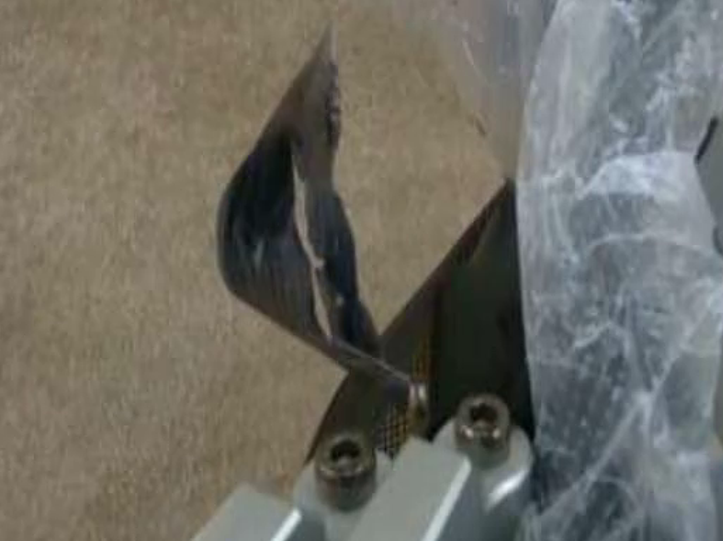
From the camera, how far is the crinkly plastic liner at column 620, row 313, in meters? Estimated at 0.096 m.
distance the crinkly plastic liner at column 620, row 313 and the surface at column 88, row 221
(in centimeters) About 44.1 cm.
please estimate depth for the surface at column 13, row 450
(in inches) 16.6 in from the camera.
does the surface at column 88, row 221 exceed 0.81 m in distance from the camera No
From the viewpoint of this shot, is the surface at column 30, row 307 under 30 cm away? No
